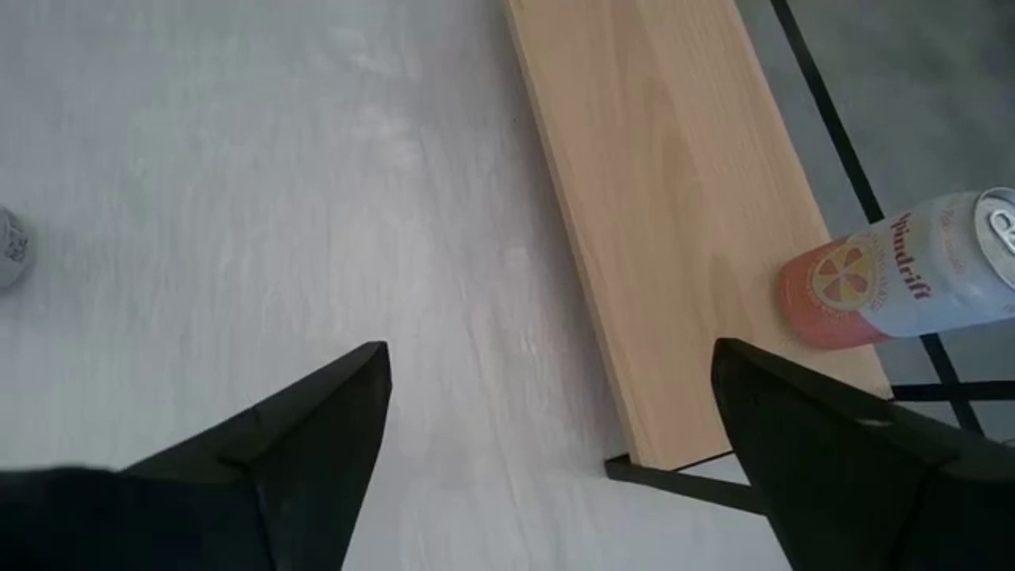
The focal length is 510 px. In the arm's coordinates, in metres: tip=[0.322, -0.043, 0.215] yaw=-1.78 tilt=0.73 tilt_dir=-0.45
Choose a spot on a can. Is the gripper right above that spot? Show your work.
Can: pixel (911, 278)
Spot straight below the gripper: (447, 432)
Gap right in the image ~ 0.211 m
Gap up in the image ~ 0.067 m
Image right, in the arm's axes = (cos(yaw), sin(yaw)) = (cos(-1.78), sin(-1.78)) = (-0.208, -0.978)
Image up, in the arm's axes = (-sin(yaw), cos(yaw)) = (0.978, -0.208)
Move = gap right * image right + gap up * image up = 0.211 * (-0.208, -0.978) + 0.067 * (0.978, -0.208) = (0.022, -0.220) m
Target = tip + move = (0.322, -0.043) + (0.022, -0.220) = (0.344, -0.263) m
Distance to move = sqrt(0.022**2 + (-0.220)**2) = 0.221 m
Lined up (within 0.02 m)? 0.221 >= 0.02, so no
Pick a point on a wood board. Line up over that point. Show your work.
Wood board: pixel (689, 206)
Spot straight below the gripper: (447, 432)
Gap right in the image ~ 0.153 m
Gap up in the image ~ 0.146 m
Image right, in the arm's axes = (cos(yaw), sin(yaw)) = (cos(-1.78), sin(-1.78)) = (-0.208, -0.978)
Image up, in the arm's axes = (-sin(yaw), cos(yaw)) = (0.978, -0.208)
Move = gap right * image right + gap up * image up = 0.153 * (-0.208, -0.978) + 0.146 * (0.978, -0.208) = (0.111, -0.180) m
Target = tip + move = (0.322, -0.043) + (0.111, -0.180) = (0.433, -0.223) m
Distance to move = sqrt(0.111**2 + (-0.180)**2) = 0.211 m
Lined up to begin with (within 0.02 m)? 0.211 >= 0.02, so no
